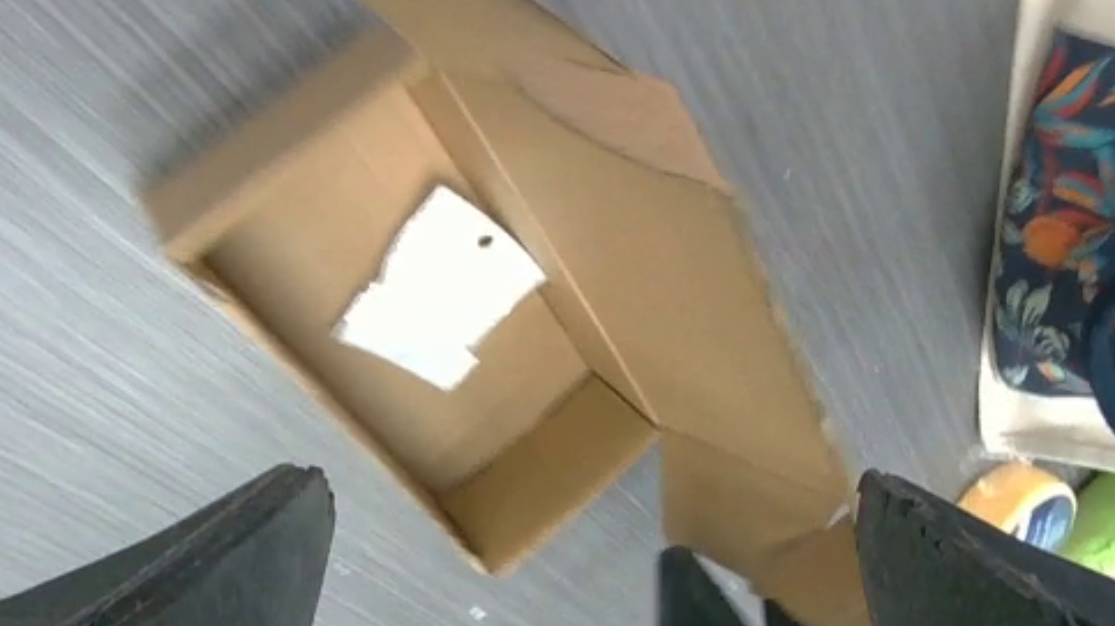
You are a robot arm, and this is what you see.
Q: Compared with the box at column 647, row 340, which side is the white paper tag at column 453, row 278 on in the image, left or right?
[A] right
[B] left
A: [B] left
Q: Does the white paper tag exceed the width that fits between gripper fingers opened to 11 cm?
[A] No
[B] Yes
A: [A] No
